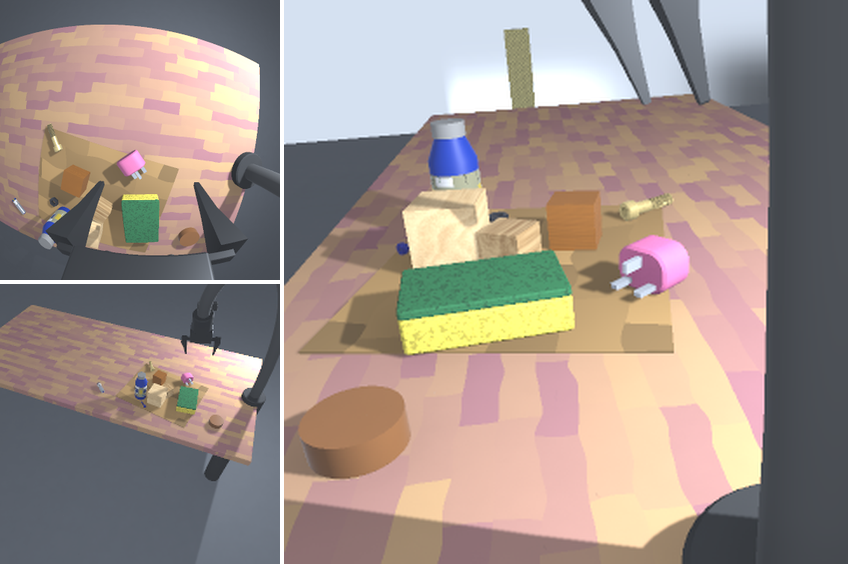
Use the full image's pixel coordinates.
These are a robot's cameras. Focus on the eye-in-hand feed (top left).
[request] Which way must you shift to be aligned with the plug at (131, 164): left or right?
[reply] Left.
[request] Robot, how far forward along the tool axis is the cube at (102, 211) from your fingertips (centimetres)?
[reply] 5.5 cm.
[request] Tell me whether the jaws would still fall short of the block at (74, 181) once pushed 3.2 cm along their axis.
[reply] Yes.
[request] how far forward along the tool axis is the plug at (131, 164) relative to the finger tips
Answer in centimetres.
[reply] 9.2 cm.
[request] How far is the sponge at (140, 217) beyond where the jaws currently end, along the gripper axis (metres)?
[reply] 0.064 m.
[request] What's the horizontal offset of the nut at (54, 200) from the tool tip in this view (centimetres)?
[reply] 22.2 cm left.
